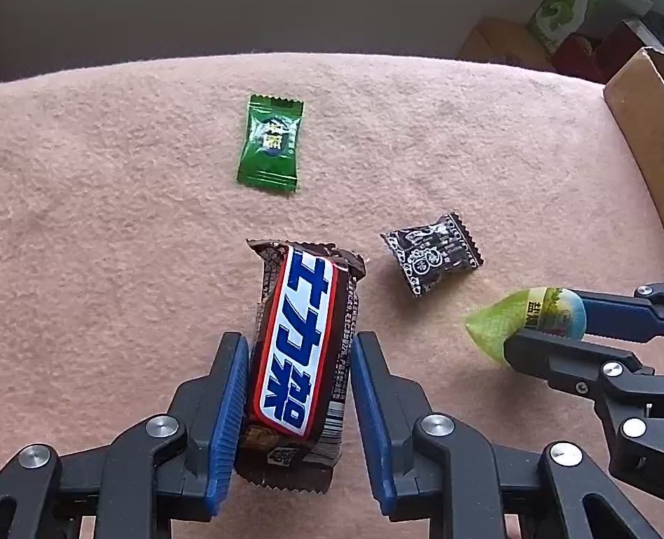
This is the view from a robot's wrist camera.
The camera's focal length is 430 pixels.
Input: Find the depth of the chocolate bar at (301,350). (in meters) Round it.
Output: 0.12 m
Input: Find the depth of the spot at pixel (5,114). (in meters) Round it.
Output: 0.15 m
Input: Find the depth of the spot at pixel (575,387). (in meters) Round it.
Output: 0.13 m
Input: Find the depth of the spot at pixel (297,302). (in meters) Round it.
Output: 0.12 m
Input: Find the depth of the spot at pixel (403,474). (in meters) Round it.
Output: 0.07 m
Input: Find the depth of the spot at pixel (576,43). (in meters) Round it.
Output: 0.67 m
